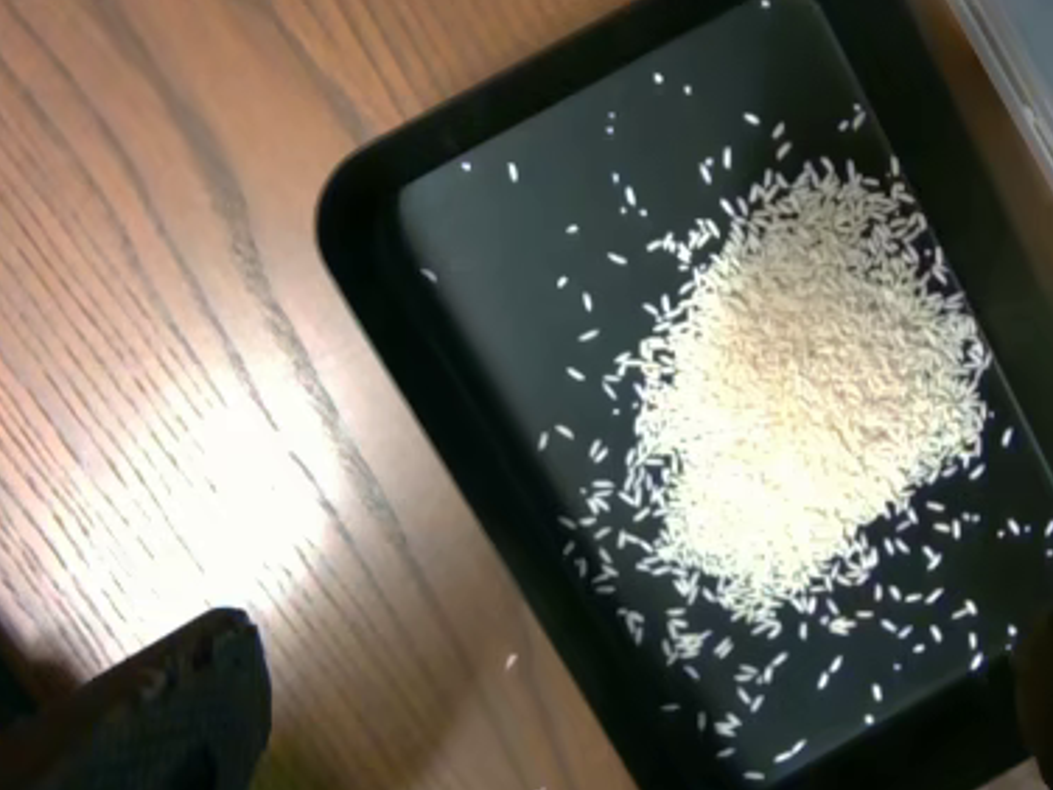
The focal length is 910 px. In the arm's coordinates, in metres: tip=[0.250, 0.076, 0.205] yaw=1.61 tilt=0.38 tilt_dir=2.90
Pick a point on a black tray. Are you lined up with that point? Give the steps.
Black tray: at (777, 37)
Where the gripper would land: (563, 377)
Gap right in the picture ≈ 0.070 m
Gap up in the picture ≈ 0.112 m
Picture right, in the arm's axes = (cos(yaw), sin(yaw)) = (cos(1.61), sin(1.61)) = (-0.039, 0.999)
Picture up, in the arm's axes = (-sin(yaw), cos(yaw)) = (-0.999, -0.039)
Move = gap right × picture right + gap up × picture up = 0.070 × (-0.039, 0.999) + 0.112 × (-0.999, -0.039) = (-0.115, 0.066) m
Goal = tip + move = (0.250, 0.076) + (-0.115, 0.066) = (0.135, 0.142) m
Length of the move = √((-0.115)² + 0.066²) = 0.133 m
Lined up (within 0.02 m)? 0.133 ≥ 0.02, so no
